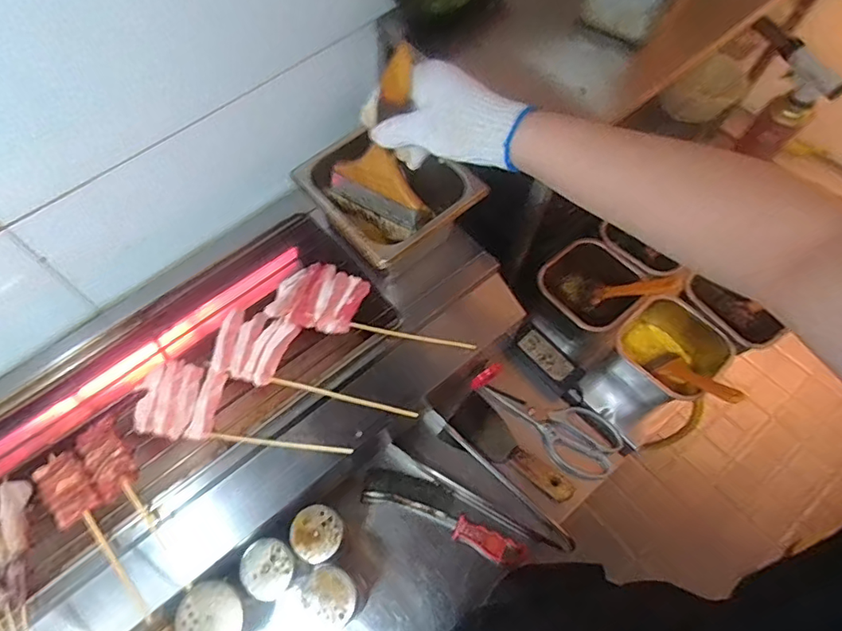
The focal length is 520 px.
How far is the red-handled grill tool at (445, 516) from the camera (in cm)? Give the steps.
Edge pixels: (364, 478), (526, 553)
Physical size across the view ~ 25.0 cm
Size in pixels = sqrt((526 - 364)**2 + (553 - 478)**2) = 179 px
Depth = focal length * physical size / size in pixels = 520 * 25.0 / 179 = 72.6 cm
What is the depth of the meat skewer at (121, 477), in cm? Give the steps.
Edge pixels: (97, 421), (186, 590)
Physical size across the view ~ 20.1 cm
Size in pixels = sqrt((186 - 97)**2 + (590 - 421)**2) = 191 px
Depth = focal length * physical size / size in pixels = 520 * 20.1 / 191 = 54.7 cm
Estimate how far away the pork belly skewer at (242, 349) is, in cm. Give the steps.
Edge pixels: (210, 366), (419, 414)
Physical size across the view ~ 24.5 cm
Size in pixels = sqrt((419 - 210)**2 + (414 - 366)**2) = 214 px
Depth = focal length * physical size / size in pixels = 520 * 24.5 / 214 = 59.5 cm
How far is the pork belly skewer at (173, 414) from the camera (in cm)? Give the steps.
Edge pixels: (135, 406), (354, 451)
Physical size across the view ~ 24.7 cm
Size in pixels = sqrt((354 - 135)**2 + (451 - 406)**2) = 224 px
Depth = focal length * physical size / size in pixels = 520 * 24.7 / 224 = 57.3 cm
